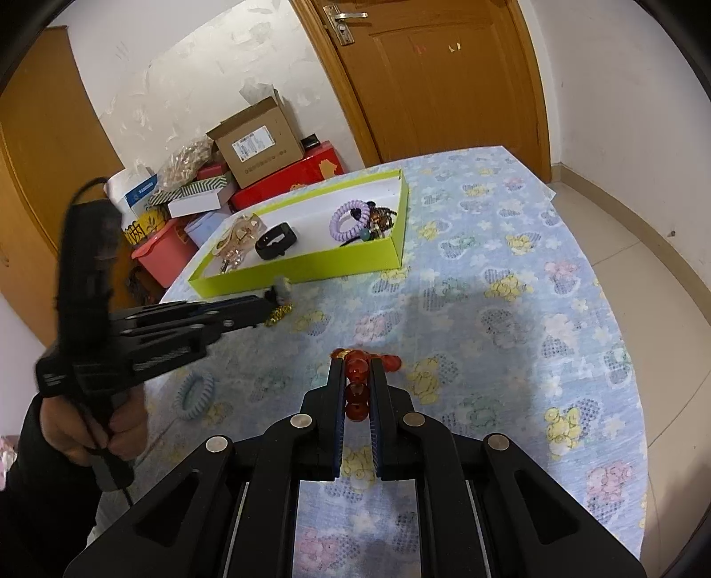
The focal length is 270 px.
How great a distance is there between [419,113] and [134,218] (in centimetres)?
112.4

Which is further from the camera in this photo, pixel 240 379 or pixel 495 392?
pixel 240 379

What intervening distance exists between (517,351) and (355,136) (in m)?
1.001

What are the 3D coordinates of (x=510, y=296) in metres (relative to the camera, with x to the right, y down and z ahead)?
(0.110, -0.001, 0.171)

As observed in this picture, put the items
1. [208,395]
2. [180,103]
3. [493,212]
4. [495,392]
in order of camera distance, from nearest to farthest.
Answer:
[495,392], [208,395], [493,212], [180,103]

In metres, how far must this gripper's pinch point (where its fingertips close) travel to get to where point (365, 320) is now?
0.081

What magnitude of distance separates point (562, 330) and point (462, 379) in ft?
0.248

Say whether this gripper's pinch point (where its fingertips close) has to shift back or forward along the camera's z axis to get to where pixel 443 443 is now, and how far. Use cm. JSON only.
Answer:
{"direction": "back", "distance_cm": 6.4}

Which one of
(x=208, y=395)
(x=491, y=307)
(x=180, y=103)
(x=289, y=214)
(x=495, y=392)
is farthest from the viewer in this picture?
(x=180, y=103)

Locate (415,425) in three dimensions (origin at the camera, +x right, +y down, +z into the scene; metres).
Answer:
(0.018, 0.038, 0.074)

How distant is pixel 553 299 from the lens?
6.07 inches

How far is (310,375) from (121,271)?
1002 mm

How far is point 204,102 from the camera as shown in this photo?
72.1 centimetres

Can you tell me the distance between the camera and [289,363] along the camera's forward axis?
0.203 metres

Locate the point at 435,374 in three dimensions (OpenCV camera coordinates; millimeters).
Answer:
(49, 46, 156)

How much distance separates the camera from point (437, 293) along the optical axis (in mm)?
199

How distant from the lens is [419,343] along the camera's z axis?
176mm

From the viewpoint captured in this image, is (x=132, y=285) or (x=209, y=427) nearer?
(x=209, y=427)

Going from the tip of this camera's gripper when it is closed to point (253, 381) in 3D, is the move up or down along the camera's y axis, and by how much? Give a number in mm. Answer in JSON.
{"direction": "down", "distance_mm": 30}

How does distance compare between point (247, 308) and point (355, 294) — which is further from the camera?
point (355, 294)

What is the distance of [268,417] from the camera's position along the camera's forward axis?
0.175 meters

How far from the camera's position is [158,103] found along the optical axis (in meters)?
0.661

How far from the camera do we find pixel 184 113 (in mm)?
725

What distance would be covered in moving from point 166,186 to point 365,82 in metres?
0.766

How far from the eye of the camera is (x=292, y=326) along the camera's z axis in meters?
0.232

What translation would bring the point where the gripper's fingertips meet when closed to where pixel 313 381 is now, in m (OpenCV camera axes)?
(-0.030, 0.022, 0.055)

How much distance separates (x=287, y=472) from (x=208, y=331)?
114 mm
